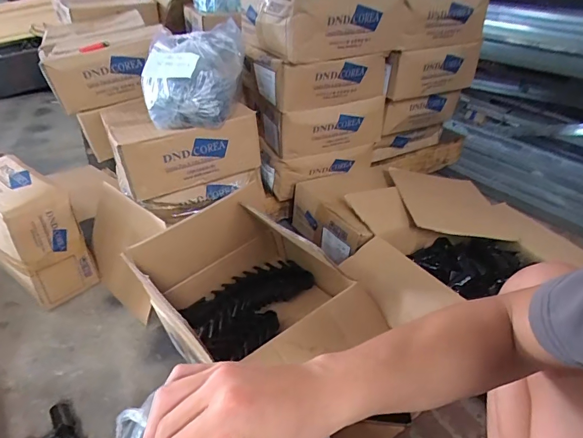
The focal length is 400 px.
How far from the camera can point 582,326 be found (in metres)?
0.32

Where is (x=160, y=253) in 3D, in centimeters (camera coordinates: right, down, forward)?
(-27.3, 7.2, 83.7)

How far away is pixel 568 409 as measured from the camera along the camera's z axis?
43.6 centimetres

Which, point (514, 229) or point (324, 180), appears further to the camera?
point (514, 229)

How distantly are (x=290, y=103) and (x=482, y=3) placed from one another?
52.0cm

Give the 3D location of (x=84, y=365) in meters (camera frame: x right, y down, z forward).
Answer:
(-0.449, 0.317, 0.873)

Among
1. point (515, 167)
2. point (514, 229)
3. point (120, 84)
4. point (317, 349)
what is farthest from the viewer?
point (515, 167)

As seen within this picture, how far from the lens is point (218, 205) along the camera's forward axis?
85.1cm

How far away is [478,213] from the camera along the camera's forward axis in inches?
55.30

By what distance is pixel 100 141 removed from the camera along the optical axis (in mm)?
1123

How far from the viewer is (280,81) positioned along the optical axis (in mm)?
976

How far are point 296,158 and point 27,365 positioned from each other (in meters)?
0.78

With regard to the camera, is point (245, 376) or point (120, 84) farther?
point (120, 84)

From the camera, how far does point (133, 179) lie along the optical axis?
903 millimetres

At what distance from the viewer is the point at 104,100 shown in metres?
1.11

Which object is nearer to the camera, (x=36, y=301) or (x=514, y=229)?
(x=36, y=301)

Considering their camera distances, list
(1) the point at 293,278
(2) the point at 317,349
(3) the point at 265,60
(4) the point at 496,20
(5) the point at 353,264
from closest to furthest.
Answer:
1. (2) the point at 317,349
2. (5) the point at 353,264
3. (1) the point at 293,278
4. (3) the point at 265,60
5. (4) the point at 496,20

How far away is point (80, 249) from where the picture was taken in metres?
1.01

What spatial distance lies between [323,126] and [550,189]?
41.49 inches

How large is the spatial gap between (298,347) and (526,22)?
239.2cm

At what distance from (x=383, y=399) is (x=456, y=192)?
1158 millimetres

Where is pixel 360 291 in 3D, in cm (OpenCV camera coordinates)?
(13.2, 13.8, 76.4)

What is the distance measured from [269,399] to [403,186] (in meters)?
1.08
